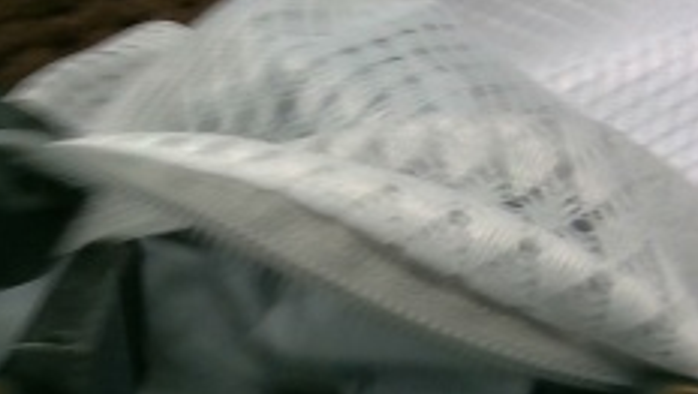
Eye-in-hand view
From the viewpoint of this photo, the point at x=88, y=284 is 73 mm away.
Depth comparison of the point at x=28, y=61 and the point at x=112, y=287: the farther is the point at x=28, y=61.
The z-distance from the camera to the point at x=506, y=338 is 78 mm.
